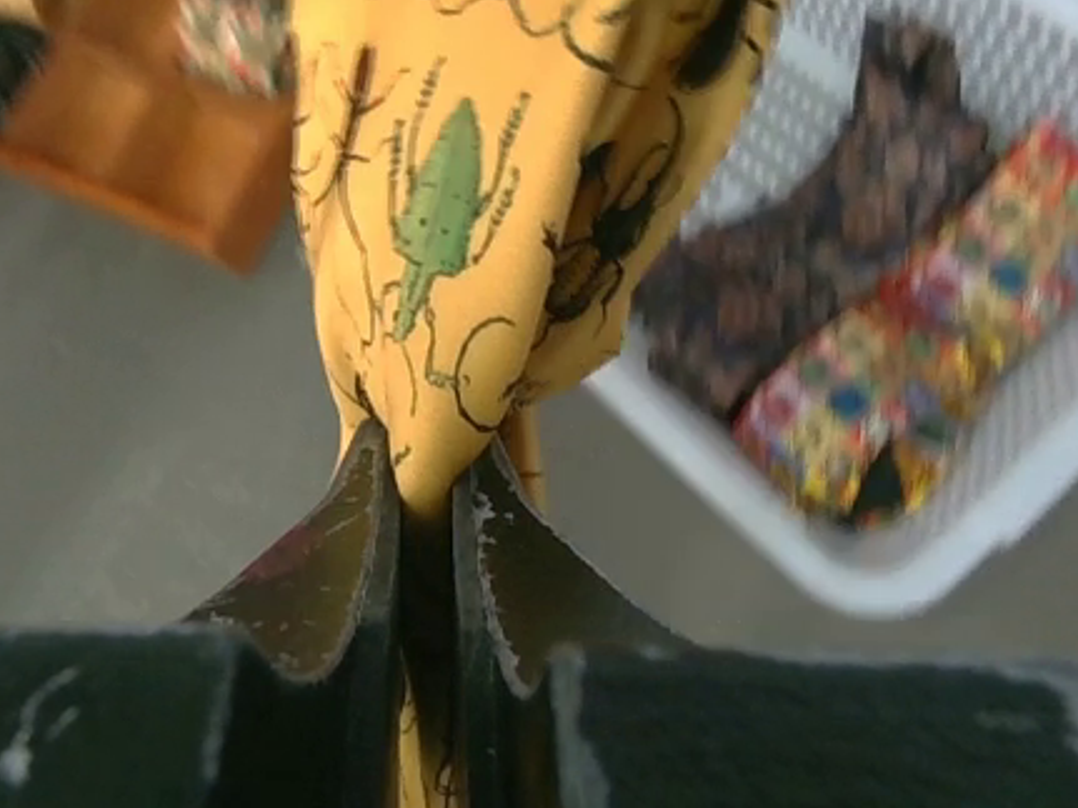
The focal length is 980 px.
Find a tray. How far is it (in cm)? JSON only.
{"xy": [1041, 56], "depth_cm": 44.4}
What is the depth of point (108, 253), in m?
0.616
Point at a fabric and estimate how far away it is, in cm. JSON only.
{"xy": [536, 11], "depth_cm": 9.6}
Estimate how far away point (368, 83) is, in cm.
11.4
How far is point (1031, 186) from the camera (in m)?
0.440
